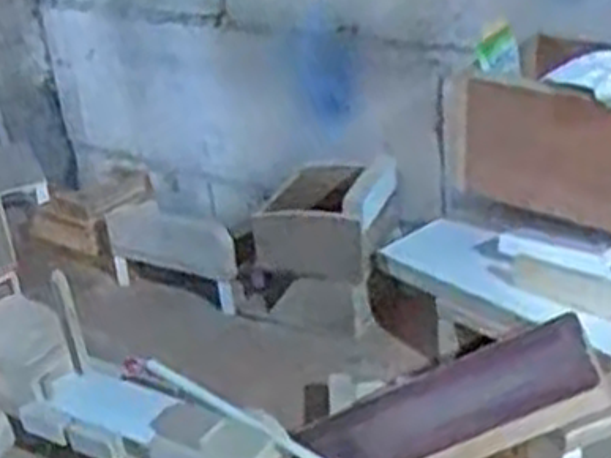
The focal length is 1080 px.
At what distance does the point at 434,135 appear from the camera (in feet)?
3.81

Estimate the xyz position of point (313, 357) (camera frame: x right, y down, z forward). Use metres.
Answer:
(0.007, 0.114, 0.955)

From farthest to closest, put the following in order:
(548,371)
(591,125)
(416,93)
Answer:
(416,93), (591,125), (548,371)

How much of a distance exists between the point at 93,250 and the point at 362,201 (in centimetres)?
35.1

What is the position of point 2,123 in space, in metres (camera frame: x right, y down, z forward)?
(-0.474, -0.165, 1.667)

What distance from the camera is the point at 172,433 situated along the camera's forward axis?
0.66 meters

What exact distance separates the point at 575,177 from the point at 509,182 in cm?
5.0

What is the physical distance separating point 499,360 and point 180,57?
0.73m

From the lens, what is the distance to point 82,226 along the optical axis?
1117 mm

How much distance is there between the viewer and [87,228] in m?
1.12

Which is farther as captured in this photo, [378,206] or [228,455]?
[378,206]

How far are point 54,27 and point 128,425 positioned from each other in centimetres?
93.1

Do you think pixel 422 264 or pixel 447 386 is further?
pixel 422 264

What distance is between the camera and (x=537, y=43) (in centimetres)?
96.7

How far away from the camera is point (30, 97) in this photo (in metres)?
1.64

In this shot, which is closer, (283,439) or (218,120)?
(283,439)

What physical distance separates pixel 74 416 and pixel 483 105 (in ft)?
1.25

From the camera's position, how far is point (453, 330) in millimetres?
893

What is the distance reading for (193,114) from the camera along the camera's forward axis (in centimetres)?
140.5

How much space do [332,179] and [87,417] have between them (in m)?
0.38

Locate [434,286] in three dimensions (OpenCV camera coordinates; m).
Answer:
(0.107, 0.048, 0.914)

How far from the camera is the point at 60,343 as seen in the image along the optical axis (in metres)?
0.71

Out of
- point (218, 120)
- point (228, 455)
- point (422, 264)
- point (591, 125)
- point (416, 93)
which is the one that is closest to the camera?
point (228, 455)
